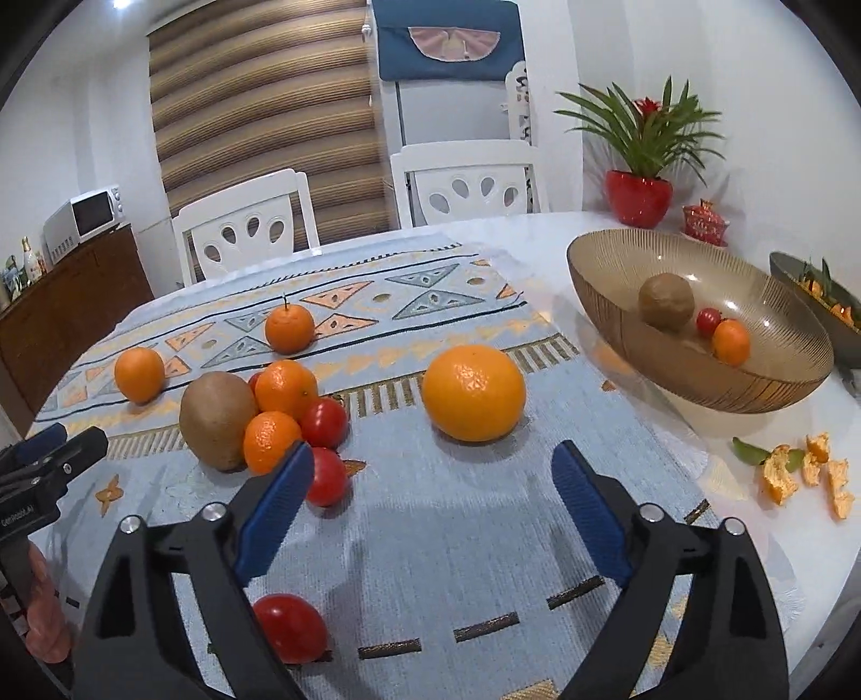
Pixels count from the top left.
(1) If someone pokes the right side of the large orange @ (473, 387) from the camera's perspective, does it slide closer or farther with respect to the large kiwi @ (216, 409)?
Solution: closer
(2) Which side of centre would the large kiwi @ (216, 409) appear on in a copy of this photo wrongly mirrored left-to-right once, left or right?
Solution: right
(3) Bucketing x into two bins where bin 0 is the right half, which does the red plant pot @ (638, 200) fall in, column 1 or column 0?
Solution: column 0
